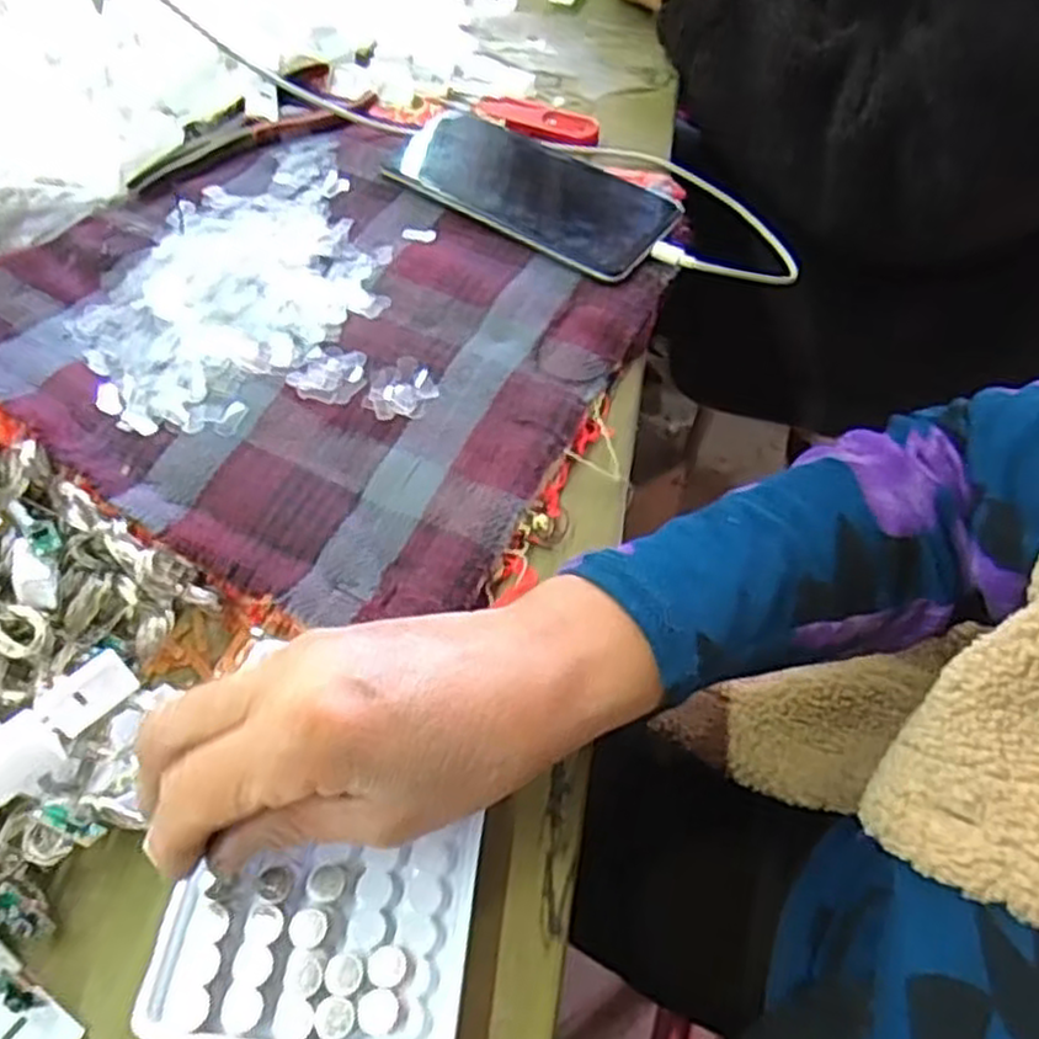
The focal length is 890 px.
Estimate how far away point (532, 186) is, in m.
0.493
